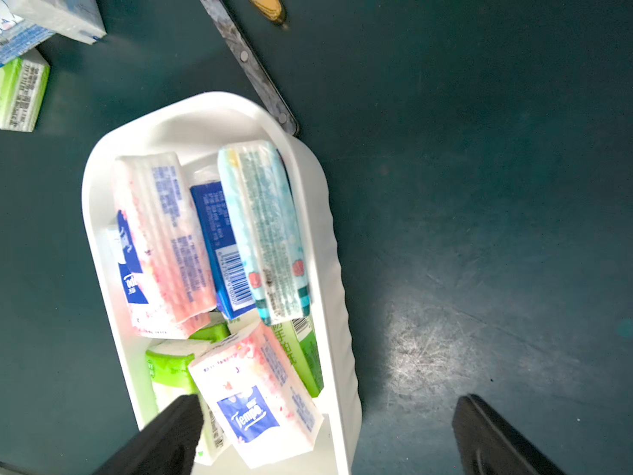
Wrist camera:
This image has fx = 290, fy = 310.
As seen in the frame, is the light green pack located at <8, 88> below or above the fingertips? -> Above.
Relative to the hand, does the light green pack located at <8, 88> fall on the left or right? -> Left.
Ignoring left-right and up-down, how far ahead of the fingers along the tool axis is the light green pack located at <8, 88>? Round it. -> 9in.
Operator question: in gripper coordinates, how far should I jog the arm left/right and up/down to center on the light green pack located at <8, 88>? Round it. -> Left: 12in and up: 4in.
